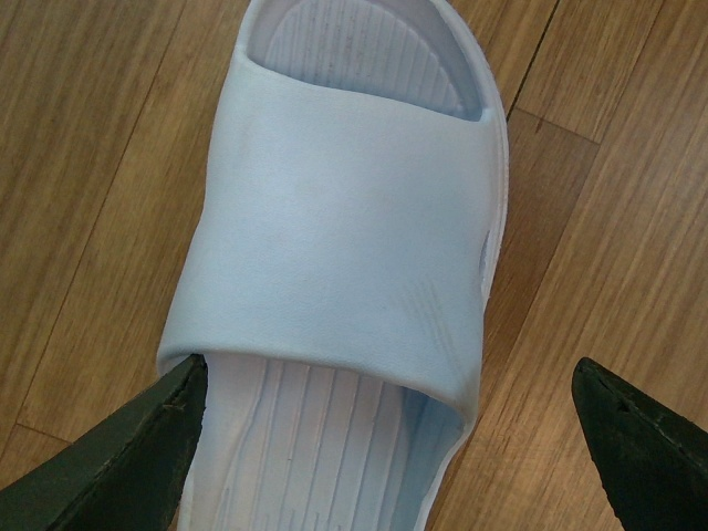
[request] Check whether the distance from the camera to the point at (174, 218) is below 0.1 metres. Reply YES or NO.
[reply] NO
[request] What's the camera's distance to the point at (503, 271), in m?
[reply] 0.162 metres
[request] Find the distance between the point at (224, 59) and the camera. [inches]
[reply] 6.2 inches
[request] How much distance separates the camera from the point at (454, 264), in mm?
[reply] 116 millimetres
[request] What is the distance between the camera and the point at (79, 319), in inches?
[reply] 6.3 inches
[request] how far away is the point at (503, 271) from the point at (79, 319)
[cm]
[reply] 15.7 centimetres
